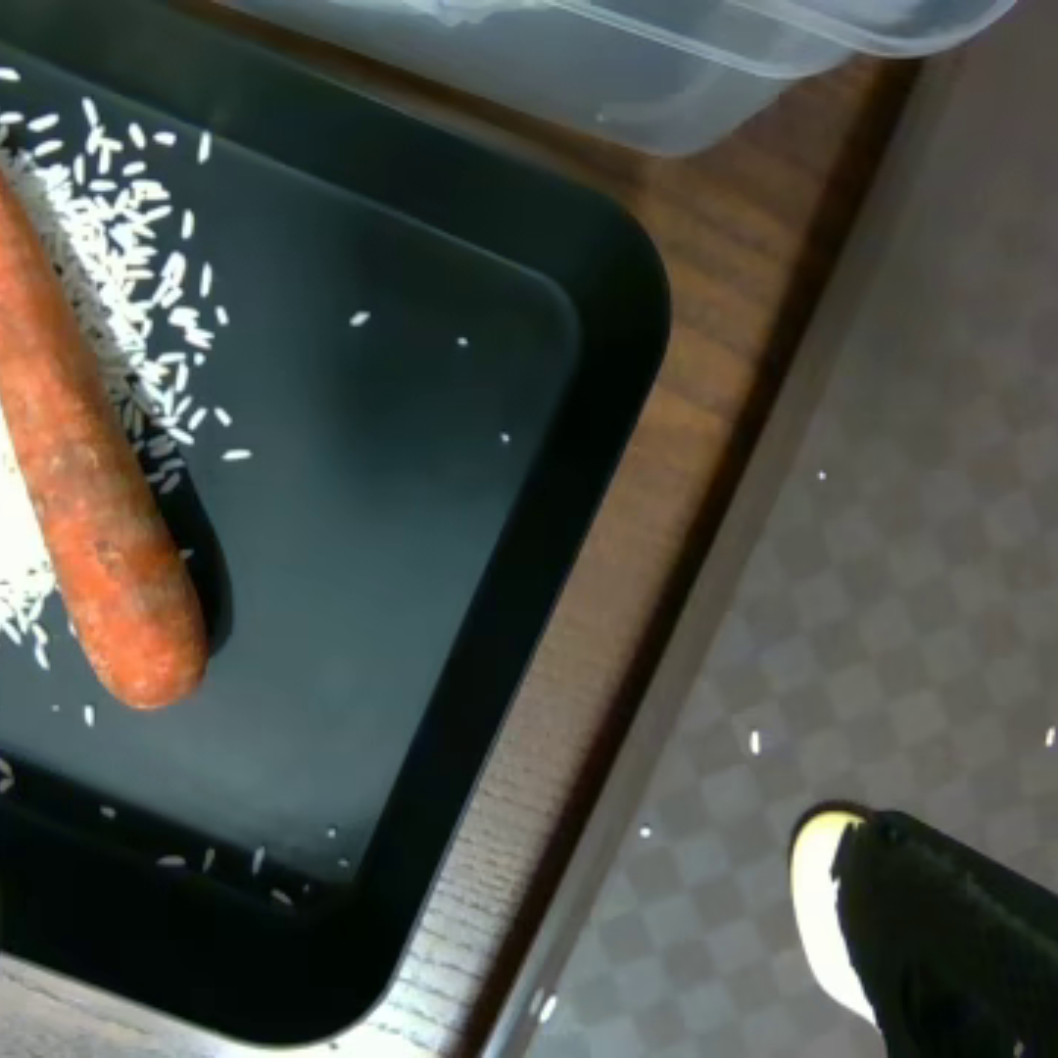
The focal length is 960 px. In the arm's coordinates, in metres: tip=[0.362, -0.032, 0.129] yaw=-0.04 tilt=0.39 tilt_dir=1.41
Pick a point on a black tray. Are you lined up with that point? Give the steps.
Black tray: at (398, 515)
Spot straight below the gripper: (379, 634)
Gap right in the picture ≈ 0.004 m
Gap up in the picture ≈ 0.028 m
Picture right, in the arm's axes = (cos(yaw), sin(yaw)) = (cos(-0.04), sin(-0.04)) = (0.999, -0.040)
Picture up, in the arm's axes = (-sin(yaw), cos(yaw)) = (0.040, 0.999)
Move = gap right × picture right + gap up × picture up = 0.004 × (0.999, -0.040) + 0.028 × (0.040, 0.999) = (0.005, 0.028) m
Goal = tip + move = (0.362, -0.032) + (0.005, 0.028) = (0.367, -0.004) m
Length of the move = √(0.005² + 0.028²) = 0.028 m
Lined up (within 0.02 m)? 0.028 ≥ 0.02, so no
